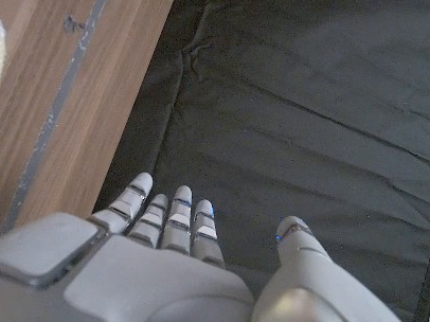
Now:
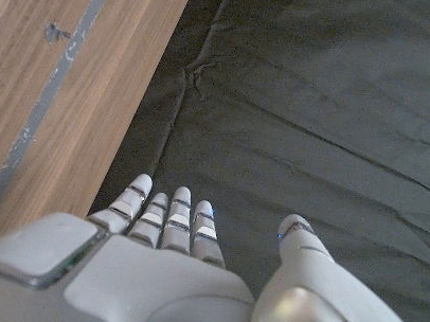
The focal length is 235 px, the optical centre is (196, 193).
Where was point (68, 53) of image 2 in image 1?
[81, 43]
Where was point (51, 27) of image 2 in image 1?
[69, 19]
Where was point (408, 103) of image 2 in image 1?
[398, 74]
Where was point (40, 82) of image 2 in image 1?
[61, 71]
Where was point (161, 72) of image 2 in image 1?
[158, 56]
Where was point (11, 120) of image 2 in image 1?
[39, 107]
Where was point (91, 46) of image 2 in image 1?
[99, 34]
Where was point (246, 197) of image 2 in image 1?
[245, 173]
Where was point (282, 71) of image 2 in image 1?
[276, 48]
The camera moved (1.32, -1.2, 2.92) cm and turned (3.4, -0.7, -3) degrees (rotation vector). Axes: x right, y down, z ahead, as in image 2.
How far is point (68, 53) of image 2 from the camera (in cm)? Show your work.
Same point in image 1: (81, 43)
Lens distortion: small, but non-square pixels can throw off triangulation
Depth by eye: about 22.1 cm
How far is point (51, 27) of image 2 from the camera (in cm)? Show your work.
Same point in image 1: (69, 19)
Lens distortion: small, but non-square pixels can throw off triangulation
Depth by eye: about 18.9 cm
